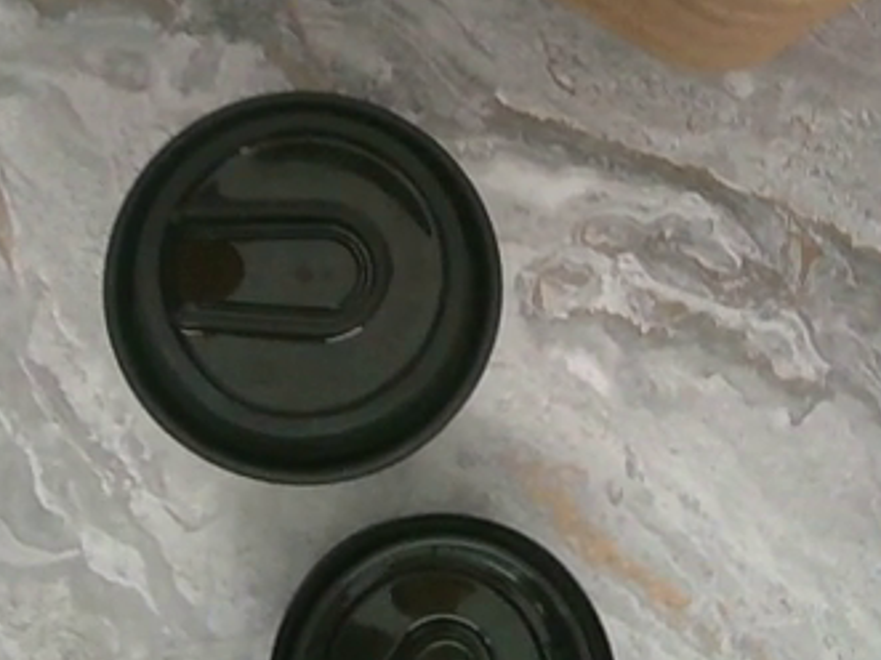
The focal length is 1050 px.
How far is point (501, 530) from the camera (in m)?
0.282
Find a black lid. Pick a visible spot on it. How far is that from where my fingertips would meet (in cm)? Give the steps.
Where the fingertips would meet: pixel (389, 573), depth ≈ 9.3 cm
Black lid: pixel (304, 296), depth ≈ 22.5 cm
Ahead = object depth − fingertip depth = 22.5 − 9.3 = 13.2 cm
Right of the fingertips ≈ -1.6 cm
Down from the fingertips ≈ -1.0 cm
Straight-line distance = √(ahead² + right² + down²) = √(13.2² + (-1.6)² + (-1.0)²) = 13.3 cm
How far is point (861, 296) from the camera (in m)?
0.347
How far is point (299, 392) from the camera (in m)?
0.219
